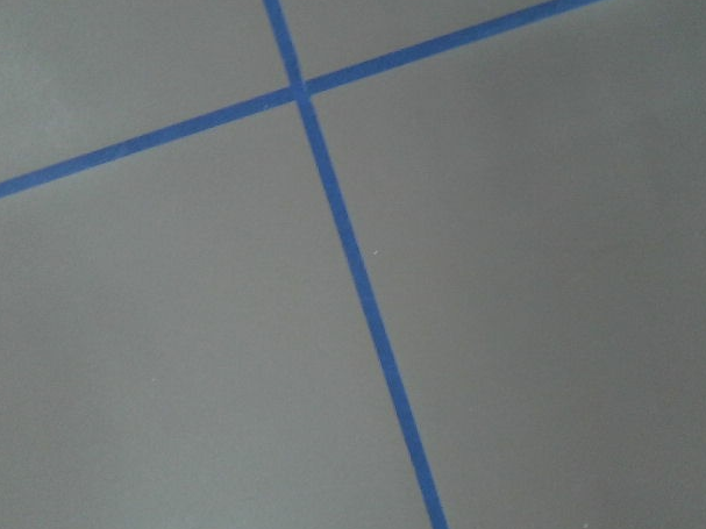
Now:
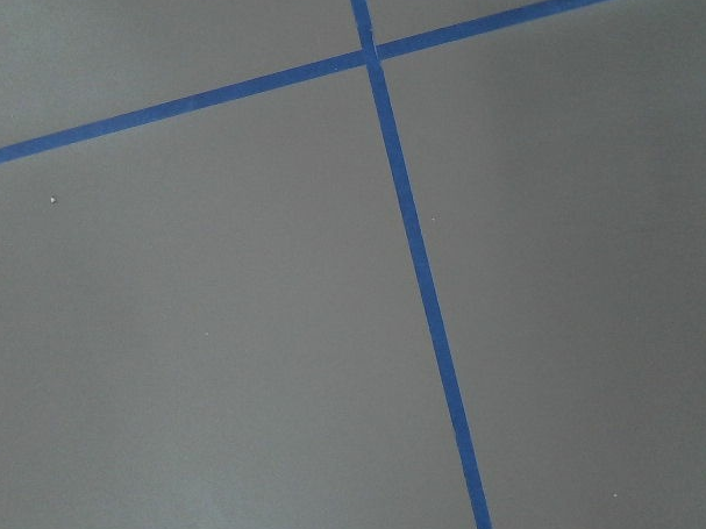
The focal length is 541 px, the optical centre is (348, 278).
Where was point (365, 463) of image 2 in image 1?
[321, 506]
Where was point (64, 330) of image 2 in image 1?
[8, 386]
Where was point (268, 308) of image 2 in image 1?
[212, 353]
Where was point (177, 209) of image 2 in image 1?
[114, 257]
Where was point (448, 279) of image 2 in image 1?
[393, 313]
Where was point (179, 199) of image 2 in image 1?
[116, 247]
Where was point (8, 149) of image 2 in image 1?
out of view
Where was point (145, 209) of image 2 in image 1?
[83, 259]
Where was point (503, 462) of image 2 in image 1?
[461, 497]
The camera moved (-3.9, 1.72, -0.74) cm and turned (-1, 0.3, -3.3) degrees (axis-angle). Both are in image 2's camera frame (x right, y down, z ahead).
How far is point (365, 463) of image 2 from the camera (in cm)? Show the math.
Match in image 1: (321, 506)
Lens distortion: small
With the camera's turn undone = (321, 506) rotated by (1, -0.3, 3.3) degrees = (306, 493)
Disparity in x = 306 - 365 = -59 px
Pixels from centre = 306 - 348 = -42 px
Depth = (focal length * move right - pixels from centre * move ahead) / disparity = (541 * (-3.9) - (-42) * (-0.74)) / (-59) = (-2109.9 - 31.08) / (-59) = -2140.98 / (-59) = 36.3 cm
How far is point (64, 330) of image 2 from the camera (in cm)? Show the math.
Match in image 1: (8, 386)
Lens distortion: small
With the camera's turn undone = (8, 386) rotated by (1, -0.3, 3.3) degrees = (0, 357)
Disparity in x = 0 - 64 = -64 px
Pixels from centre = 0 - 348 = -348 px
Depth = (focal length * move right - pixels from centre * move ahead) / disparity = (541 * (-3.9) - (-348) * (-0.74)) / (-64) = (-2109.9 - 257.52) / (-64) = -2367.42 / (-64) = 37.0 cm
